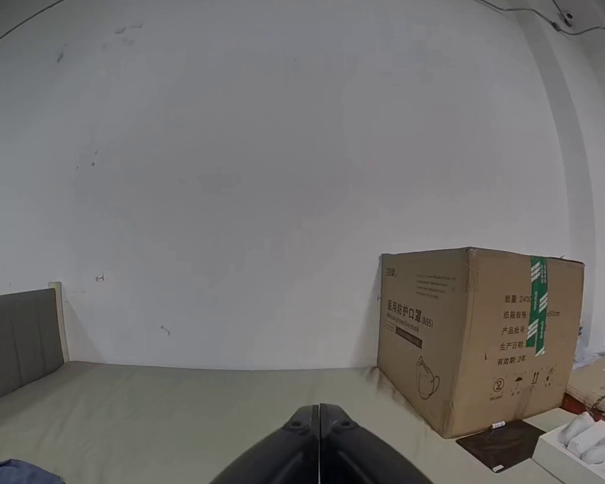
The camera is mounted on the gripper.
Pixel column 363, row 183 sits 118.1 cm from the camera.
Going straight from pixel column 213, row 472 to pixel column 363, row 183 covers 114.0 cm.
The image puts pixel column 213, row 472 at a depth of 41.9 cm.
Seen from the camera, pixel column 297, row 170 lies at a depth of 116.7 cm.
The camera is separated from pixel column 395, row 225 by 117.5 cm.
